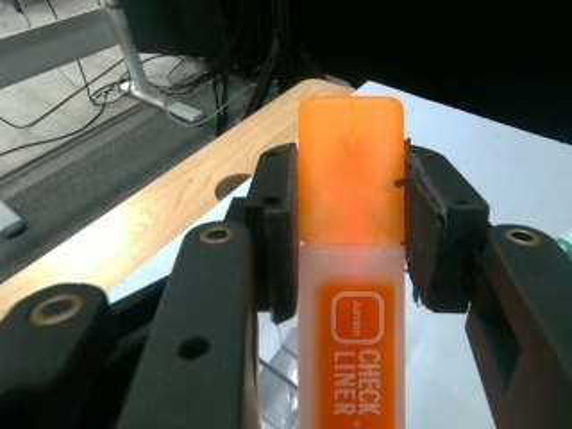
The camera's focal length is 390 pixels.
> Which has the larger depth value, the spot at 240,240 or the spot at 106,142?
spot at 106,142
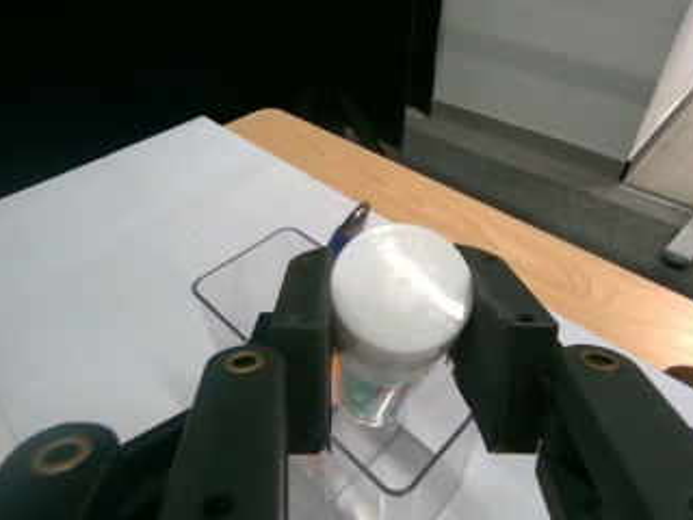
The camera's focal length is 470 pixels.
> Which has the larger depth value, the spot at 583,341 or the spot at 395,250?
spot at 583,341
